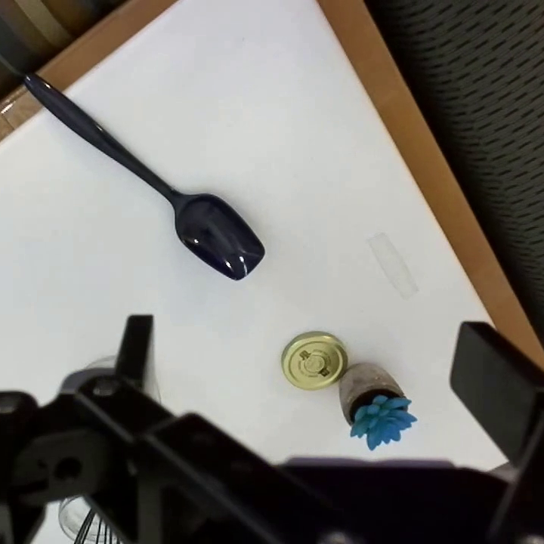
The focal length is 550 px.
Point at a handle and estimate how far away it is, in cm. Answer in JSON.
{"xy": [57, 103], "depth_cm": 45.2}
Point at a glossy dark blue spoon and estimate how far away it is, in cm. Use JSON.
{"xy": [214, 233], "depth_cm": 47.4}
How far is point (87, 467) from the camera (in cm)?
11.5
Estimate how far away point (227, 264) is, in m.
0.483
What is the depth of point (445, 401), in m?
0.598
